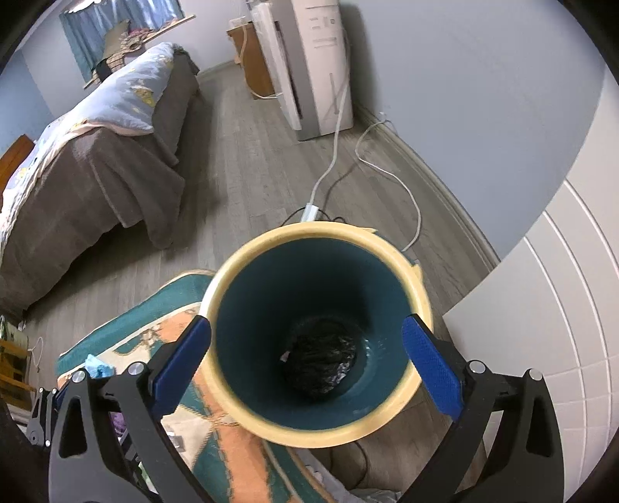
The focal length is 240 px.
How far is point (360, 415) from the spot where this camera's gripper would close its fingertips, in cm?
14.9

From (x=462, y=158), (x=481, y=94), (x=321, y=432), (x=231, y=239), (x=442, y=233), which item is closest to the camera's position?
(x=321, y=432)

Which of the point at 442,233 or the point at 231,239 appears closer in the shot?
the point at 442,233

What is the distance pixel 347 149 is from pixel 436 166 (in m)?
0.341

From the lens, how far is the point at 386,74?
528mm

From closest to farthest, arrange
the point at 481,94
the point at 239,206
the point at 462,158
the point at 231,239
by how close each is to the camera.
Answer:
the point at 481,94 < the point at 462,158 < the point at 231,239 < the point at 239,206

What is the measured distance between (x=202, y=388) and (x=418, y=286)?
0.278m

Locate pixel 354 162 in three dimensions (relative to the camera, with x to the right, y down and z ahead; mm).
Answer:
(157, -298, 732)

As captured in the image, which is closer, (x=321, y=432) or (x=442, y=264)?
(x=321, y=432)

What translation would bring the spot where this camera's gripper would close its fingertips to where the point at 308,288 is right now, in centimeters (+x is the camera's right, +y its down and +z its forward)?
(0.2, 2.2, 26.1)

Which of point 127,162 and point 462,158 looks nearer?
point 462,158

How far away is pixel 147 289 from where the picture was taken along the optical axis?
630 millimetres

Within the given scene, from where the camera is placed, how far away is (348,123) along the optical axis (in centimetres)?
81.8

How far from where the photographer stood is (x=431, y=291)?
1.575 ft

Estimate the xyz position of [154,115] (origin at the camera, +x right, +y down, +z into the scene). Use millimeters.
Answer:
(-589, -536, 671)

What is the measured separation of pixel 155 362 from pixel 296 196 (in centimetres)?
66.3

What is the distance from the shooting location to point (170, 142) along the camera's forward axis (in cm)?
81.5

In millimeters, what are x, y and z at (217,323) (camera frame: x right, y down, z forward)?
(-106, 84, 263)

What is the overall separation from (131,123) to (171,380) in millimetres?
734

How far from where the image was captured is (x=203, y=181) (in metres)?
0.838

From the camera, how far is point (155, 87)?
672 millimetres

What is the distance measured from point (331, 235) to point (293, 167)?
553 mm

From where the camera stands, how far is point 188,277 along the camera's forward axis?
0.332 meters

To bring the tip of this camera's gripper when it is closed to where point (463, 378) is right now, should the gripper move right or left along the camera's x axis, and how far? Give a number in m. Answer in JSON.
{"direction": "right", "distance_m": 0.052}

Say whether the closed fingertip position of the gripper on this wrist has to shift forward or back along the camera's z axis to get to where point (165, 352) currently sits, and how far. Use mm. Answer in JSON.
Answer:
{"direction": "back", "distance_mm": 55}

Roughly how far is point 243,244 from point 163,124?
0.677m

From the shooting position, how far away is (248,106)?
1.158m
